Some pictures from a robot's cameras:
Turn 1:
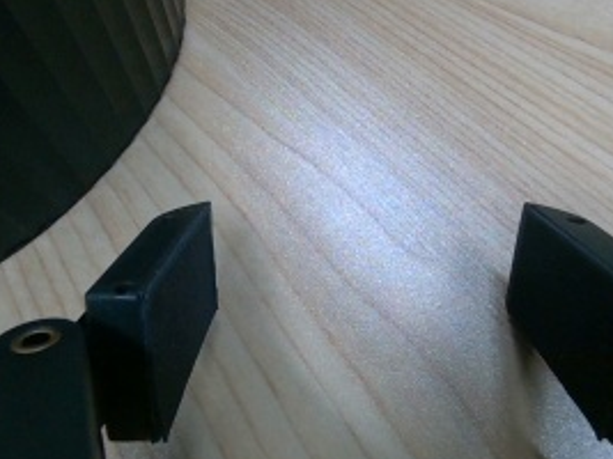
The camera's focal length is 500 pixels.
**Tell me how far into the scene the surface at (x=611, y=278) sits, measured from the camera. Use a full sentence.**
The photo places the surface at (x=611, y=278) at a depth of 0.064 metres.

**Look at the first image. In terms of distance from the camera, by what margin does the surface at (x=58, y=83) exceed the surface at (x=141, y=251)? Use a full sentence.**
Along the optical axis, the surface at (x=58, y=83) is offset behind the surface at (x=141, y=251) by 0.029 metres.

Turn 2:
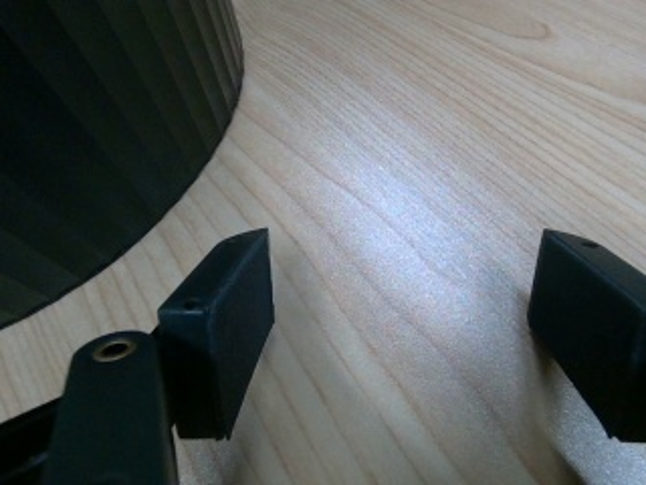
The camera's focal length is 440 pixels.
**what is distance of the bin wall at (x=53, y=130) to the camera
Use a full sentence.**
The bin wall at (x=53, y=130) lies at roughly 0.096 metres from the camera.

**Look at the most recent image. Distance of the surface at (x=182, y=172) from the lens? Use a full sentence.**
The range from the camera to the surface at (x=182, y=172) is 0.134 metres.

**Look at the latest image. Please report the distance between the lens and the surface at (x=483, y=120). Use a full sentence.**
Relative to the camera, the surface at (x=483, y=120) sits at a depth of 0.135 metres.

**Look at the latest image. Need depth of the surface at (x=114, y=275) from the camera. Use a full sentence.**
The camera is separated from the surface at (x=114, y=275) by 0.127 metres.

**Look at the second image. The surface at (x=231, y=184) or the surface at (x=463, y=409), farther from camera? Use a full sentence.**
Between the surface at (x=463, y=409) and the surface at (x=231, y=184), the one that lies farther from the camera is the surface at (x=231, y=184).

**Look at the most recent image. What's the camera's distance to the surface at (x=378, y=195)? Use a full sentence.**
Relative to the camera, the surface at (x=378, y=195) sits at a depth of 0.127 metres.

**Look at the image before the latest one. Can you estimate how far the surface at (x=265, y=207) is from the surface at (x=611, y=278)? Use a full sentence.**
Taking depth into account, the surface at (x=611, y=278) and the surface at (x=265, y=207) are 0.078 metres apart.

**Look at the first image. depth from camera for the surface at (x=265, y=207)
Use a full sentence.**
The photo places the surface at (x=265, y=207) at a depth of 0.123 metres.

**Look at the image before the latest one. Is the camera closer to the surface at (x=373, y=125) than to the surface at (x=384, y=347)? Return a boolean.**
False

